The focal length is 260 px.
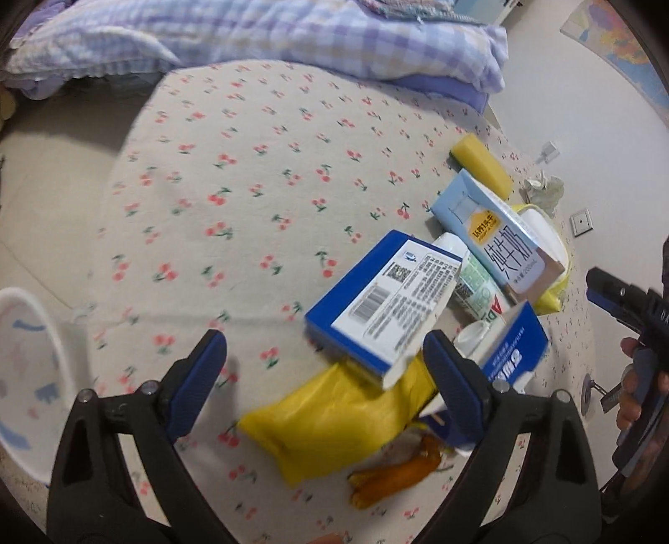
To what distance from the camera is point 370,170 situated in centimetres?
21.9

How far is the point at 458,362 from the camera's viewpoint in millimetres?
83

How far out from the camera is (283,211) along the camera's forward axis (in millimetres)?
180

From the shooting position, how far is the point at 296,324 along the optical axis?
155 mm

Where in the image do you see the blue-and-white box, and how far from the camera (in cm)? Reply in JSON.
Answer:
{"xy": [376, 306], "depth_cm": 13.4}

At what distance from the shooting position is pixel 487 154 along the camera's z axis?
250 millimetres

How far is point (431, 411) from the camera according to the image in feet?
0.41

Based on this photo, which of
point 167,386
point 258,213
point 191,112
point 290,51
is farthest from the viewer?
point 290,51

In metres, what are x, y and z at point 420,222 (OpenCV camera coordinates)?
(0.084, -0.037, 0.215)

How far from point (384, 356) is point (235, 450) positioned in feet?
0.34

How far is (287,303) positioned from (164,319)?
0.08 metres

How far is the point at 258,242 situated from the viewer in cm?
16.6

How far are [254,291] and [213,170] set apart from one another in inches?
3.98

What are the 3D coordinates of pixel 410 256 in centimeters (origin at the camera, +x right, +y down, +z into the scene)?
(5.3, -0.5, 15.4)

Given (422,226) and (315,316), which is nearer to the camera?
(315,316)

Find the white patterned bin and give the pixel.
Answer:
[25,377]

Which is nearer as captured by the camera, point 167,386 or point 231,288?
point 167,386

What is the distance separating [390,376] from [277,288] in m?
0.09

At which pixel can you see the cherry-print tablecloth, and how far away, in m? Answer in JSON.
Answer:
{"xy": [234, 176], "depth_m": 0.180}

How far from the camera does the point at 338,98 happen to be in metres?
0.25

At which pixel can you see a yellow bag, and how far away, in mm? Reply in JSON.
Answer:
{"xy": [335, 423], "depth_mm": 124}

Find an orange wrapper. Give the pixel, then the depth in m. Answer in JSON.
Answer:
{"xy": [389, 477], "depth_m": 0.116}
